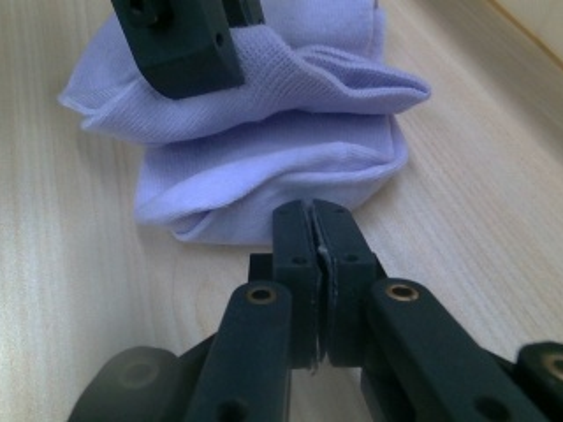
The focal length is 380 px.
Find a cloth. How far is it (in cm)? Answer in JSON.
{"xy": [263, 145], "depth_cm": 11.4}
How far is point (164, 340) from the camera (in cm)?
10.7
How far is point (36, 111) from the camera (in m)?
0.151
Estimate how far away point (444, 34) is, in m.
0.151
